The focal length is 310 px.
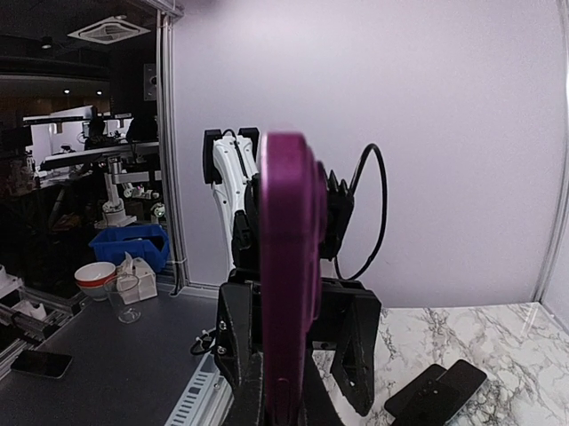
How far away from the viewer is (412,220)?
666 millimetres

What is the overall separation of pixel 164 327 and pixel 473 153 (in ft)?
2.636

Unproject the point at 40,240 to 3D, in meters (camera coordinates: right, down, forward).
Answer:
(-2.334, 0.296, 2.391)

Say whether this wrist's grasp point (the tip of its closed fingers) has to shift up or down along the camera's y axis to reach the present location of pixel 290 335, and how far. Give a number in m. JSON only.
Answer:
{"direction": "up", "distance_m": 0.028}

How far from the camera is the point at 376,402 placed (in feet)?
1.360

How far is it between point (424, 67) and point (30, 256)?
10.726 feet

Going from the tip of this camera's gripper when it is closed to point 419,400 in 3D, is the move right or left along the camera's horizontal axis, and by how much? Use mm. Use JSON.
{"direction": "right", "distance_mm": 219}

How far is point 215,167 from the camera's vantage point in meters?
0.512

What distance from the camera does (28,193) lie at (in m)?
2.294

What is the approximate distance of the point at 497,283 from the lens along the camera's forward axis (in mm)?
665

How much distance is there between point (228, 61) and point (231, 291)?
1.966ft

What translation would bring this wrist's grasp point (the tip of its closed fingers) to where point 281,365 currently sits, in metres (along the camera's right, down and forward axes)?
(0.000, -0.020, -0.036)

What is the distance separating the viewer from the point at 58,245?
250.9 centimetres

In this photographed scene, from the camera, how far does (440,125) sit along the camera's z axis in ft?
1.956

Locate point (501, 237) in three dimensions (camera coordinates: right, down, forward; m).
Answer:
(0.572, 0.067, 0.634)

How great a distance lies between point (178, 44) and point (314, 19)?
0.327 meters

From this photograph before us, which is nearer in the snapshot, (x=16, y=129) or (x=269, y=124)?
(x=269, y=124)

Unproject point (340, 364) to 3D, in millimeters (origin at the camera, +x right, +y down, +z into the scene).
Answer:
(45, 108, 194)

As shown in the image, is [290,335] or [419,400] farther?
[419,400]

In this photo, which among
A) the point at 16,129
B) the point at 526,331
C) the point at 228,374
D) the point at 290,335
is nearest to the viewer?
the point at 290,335

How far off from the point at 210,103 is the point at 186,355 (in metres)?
0.548

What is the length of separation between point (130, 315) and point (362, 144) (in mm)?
662

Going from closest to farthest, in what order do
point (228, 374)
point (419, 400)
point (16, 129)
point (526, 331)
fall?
point (228, 374)
point (419, 400)
point (526, 331)
point (16, 129)

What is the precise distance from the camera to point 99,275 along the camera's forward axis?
2.216 feet

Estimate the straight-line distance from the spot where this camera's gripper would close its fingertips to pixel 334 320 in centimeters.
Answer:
13.1

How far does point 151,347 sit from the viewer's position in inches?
21.52

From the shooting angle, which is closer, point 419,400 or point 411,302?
point 419,400
